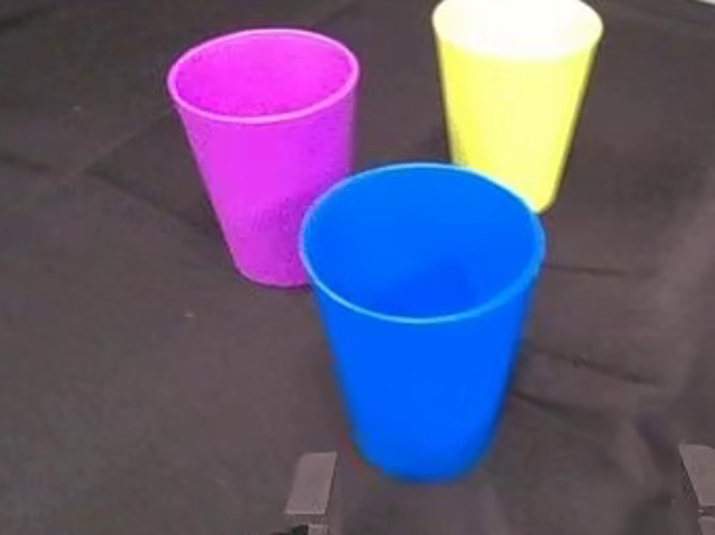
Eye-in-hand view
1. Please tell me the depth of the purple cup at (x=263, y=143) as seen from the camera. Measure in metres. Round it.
0.27 metres
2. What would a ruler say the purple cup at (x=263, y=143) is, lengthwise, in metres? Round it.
0.10 metres
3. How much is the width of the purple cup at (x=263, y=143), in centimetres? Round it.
5 centimetres
